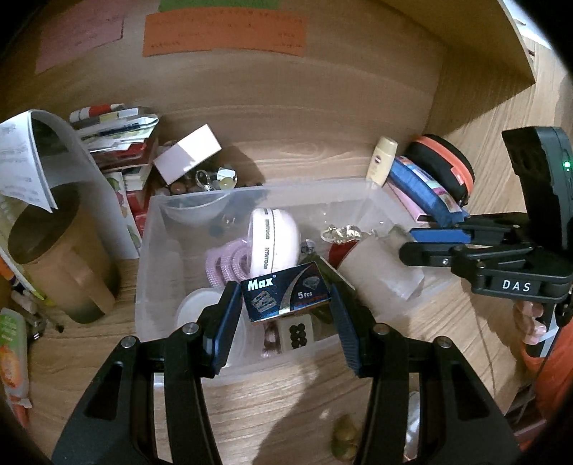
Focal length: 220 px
[request] From this vantage point, how far off is the point at (224, 156)? Use a full sentence.
[reply] Looking through the camera, the point at (224, 156) is about 295 millimeters away.
[request] Which is the more faraway one, the point at (220, 137) or the point at (146, 110)? Use a full sentence.
[reply] Of the point at (220, 137) and the point at (146, 110), the one farther from the camera is the point at (220, 137).
[request] The point at (337, 199) or the point at (136, 206), which one's closer? Use a full sentence.
[reply] Weighing the point at (136, 206) against the point at (337, 199) for camera distance, the nearer is the point at (136, 206).
[request] Depth of the point at (195, 95) from the viewer? Tell me briefly.
[reply] The point at (195, 95) is at a depth of 221 millimeters.
[request] Depth reading at the point at (364, 185)? Use a full sentence.
[reply] From the lens, the point at (364, 185) is about 256 millimeters away.
[request] Between the point at (146, 110) and the point at (195, 95), how far is it? Use a full sentence.
[reply] As the crow flies, the point at (195, 95) to the point at (146, 110) is 66 millimeters.
